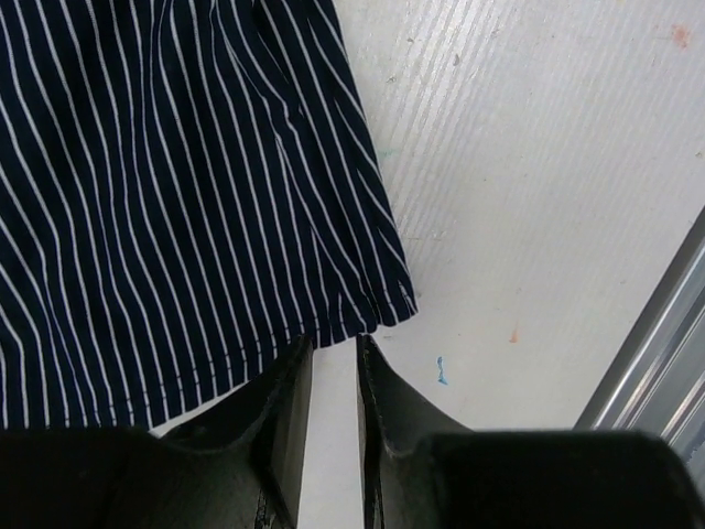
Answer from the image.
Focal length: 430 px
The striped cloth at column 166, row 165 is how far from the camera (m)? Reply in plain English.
Seen from the camera, the striped cloth at column 166, row 165 lies at a depth of 0.149m.
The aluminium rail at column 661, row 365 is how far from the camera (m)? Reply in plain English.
Seen from the camera, the aluminium rail at column 661, row 365 lies at a depth of 0.206m.
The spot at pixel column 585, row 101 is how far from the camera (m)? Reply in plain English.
Seen from the camera, the spot at pixel column 585, row 101 lies at a depth of 0.159m.
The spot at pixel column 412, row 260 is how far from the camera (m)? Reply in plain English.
Seen from the camera, the spot at pixel column 412, row 260 lies at a depth of 0.178m.
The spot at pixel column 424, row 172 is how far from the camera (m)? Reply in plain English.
Seen from the camera, the spot at pixel column 424, row 172 lies at a depth of 0.164m.
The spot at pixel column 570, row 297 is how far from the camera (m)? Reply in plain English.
Seen from the camera, the spot at pixel column 570, row 297 lies at a depth of 0.191m.
